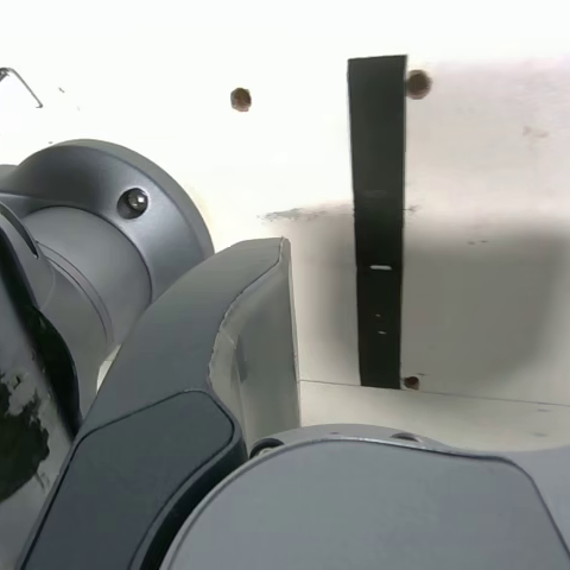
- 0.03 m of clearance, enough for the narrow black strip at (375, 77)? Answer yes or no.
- yes
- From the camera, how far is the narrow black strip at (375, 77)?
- ~159 mm
